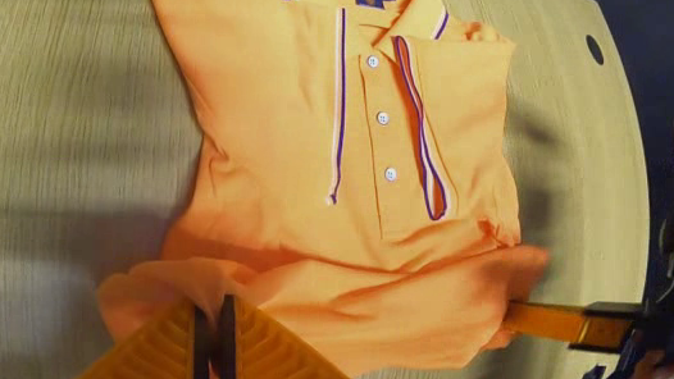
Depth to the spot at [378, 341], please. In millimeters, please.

266 millimeters

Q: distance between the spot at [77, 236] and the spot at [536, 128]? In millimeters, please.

438 millimeters

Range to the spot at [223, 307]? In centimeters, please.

13.9 centimeters

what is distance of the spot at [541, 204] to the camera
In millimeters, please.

396 millimeters

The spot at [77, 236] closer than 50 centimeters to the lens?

yes

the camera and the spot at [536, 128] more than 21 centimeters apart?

yes

